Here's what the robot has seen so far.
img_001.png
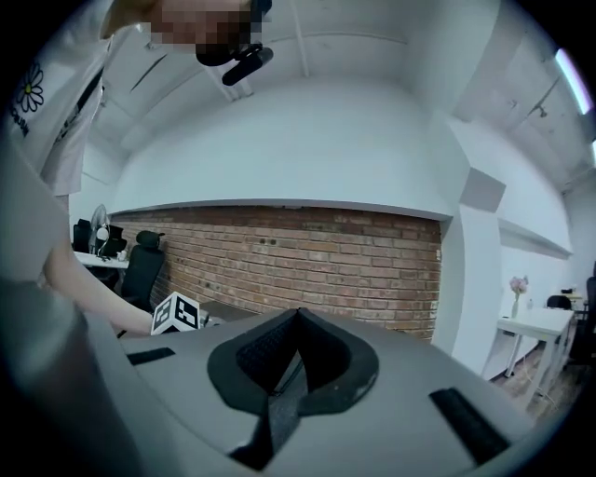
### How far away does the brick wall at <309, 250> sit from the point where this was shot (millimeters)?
about 789 millimeters

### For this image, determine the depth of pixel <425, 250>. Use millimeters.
about 657 millimeters

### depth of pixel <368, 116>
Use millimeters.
about 757 millimeters

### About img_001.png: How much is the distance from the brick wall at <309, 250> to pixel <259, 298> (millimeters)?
about 408 millimeters

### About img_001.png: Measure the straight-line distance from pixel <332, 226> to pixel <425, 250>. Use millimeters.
about 581 millimeters

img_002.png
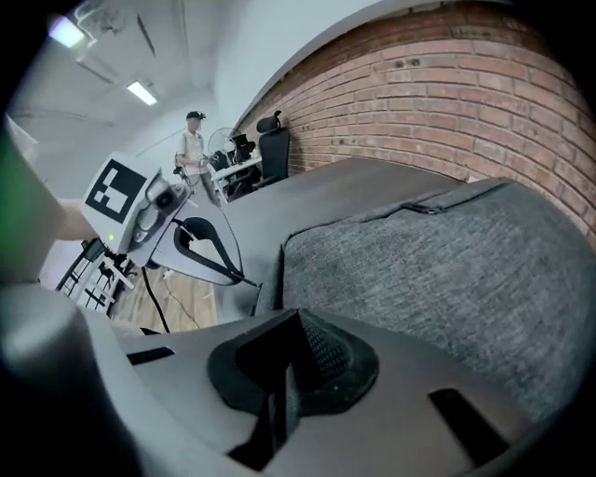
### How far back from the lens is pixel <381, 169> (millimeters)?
about 487 millimeters

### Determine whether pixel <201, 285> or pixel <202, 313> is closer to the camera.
pixel <202, 313>

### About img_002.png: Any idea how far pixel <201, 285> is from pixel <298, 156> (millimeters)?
about 1597 millimeters

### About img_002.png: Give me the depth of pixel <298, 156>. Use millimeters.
about 1193 millimeters

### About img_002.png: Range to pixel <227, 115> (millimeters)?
about 1962 millimeters

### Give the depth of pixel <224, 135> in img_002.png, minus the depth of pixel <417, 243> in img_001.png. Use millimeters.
1541 millimeters

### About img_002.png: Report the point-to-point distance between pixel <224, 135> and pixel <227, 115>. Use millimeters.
about 390 millimeters

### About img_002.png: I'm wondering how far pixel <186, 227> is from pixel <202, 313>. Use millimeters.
about 1309 millimeters

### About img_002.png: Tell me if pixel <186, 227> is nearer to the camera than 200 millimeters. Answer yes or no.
yes

